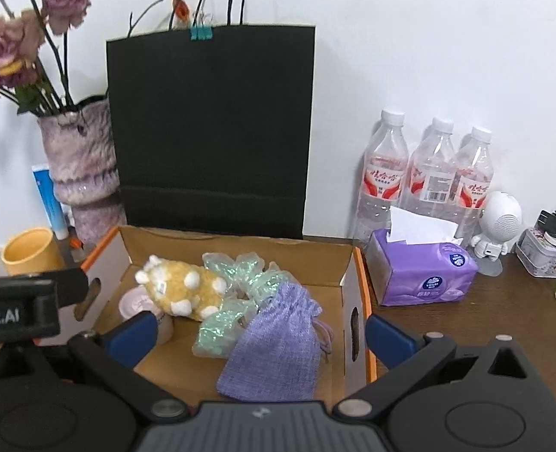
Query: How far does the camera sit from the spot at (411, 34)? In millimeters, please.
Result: 361
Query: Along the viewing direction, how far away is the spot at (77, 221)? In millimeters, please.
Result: 460
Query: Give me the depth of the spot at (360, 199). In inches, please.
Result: 18.3
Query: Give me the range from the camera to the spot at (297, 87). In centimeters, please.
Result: 31.4
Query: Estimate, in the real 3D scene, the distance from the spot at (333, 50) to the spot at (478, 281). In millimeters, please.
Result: 418
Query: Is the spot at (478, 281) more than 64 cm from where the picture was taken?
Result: no
